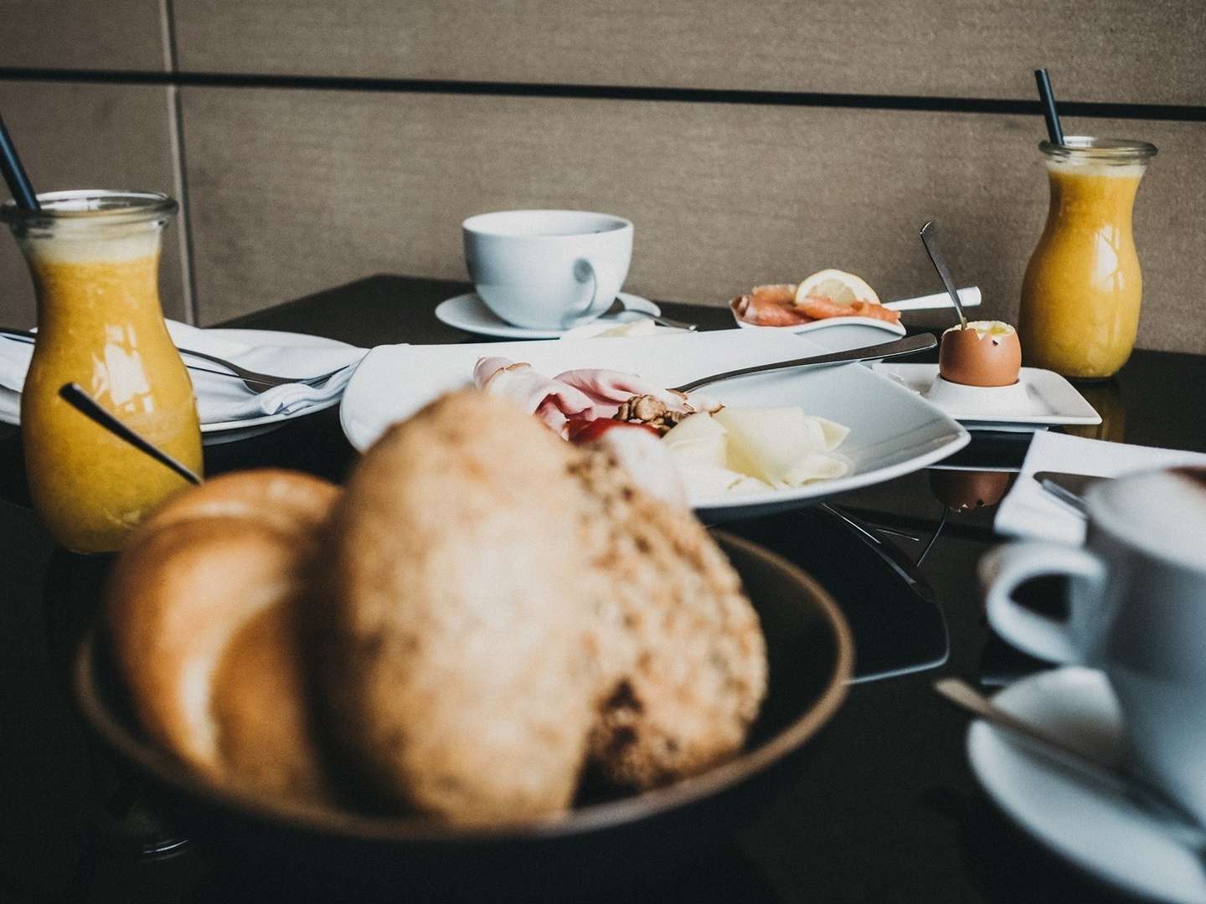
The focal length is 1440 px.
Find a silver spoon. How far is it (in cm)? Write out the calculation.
Location: (822, 359)
Endpoints: (671, 388), (936, 340)
Size in pixels = √((936 − 671)² + (388 − 340)²) = 269 px
Actual size ≈ 13.5 cm
Distance = focal length × actual size / size in pixels = 1440 × 13.5 / 269 = 72.3 cm
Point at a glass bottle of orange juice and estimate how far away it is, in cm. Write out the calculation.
Location: (1085, 260)
Endpoints: (1071, 377), (1100, 140)
Size in pixels = √((1100 − 1071)² + (377 − 140)²) = 239 px
Actual size ≈ 13.9 cm
Distance = focal length × actual size / size in pixels = 1440 × 13.9 / 239 = 83.7 cm
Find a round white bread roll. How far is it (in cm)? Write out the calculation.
Location: (226, 627)
Endpoints: (221, 477), (230, 783)
Size in pixels = √((230 − 221)² + (783 − 477)²) = 306 px
Actual size ≈ 8.5 cm
Distance = focal length × actual size / size in pixels = 1440 × 8.5 / 306 = 40.0 cm
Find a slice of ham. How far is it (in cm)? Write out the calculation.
Location: (574, 392)
Endpoints: (473, 380), (718, 407)
Size in pixels = √((718 − 473)² + (407 − 380)²) = 246 px
Actual size ≈ 11.6 cm
Distance = focal length × actual size / size in pixels = 1440 × 11.6 / 246 = 67.9 cm
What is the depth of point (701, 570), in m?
0.42
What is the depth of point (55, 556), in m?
0.58
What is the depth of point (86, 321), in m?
0.57
